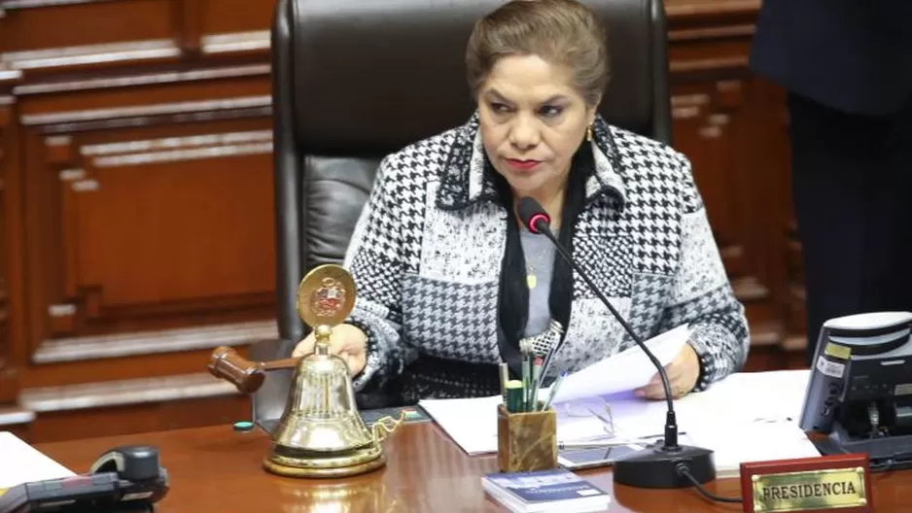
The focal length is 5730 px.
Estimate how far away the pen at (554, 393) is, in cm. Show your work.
Opposite edges: (563, 372), (543, 410)
Physical span parallel to the image plane ~ 5.0 cm
Span in the image = sqrt((563 - 543)**2 + (410 - 372)**2) = 43 px
Distance = focal length * physical span / span in the image = 5730 * 5.0 / 43 = 666.3 cm
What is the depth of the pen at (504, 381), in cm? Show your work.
Opposite edges: (503, 362), (506, 404)
Physical span parallel to the image plane ~ 4.9 cm
Span in the image = sqrt((506 - 503)**2 + (404 - 362)**2) = 42 px
Distance = focal length * physical span / span in the image = 5730 * 4.9 / 42 = 668.5 cm
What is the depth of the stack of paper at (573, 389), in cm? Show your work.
Opposite edges: (423, 408), (692, 330)
Physical span parallel to the image plane ~ 33.1 cm
Span in the image = sqrt((692 - 423)**2 + (408 - 330)**2) = 280 px
Distance = focal length * physical span / span in the image = 5730 * 33.1 / 280 = 677.4 cm
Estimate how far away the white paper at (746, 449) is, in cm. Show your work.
Opposite edges: (693, 444), (802, 430)
Physical span parallel to the image plane ~ 12.8 cm
Span in the image = sqrt((802 - 693)**2 + (444 - 430)**2) = 110 px
Distance = focal length * physical span / span in the image = 5730 * 12.8 / 110 = 666.8 cm
